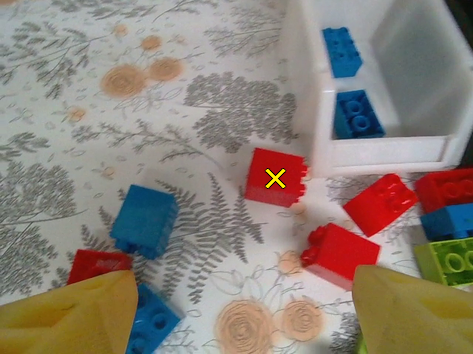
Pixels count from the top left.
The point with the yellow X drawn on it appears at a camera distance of 21cm.
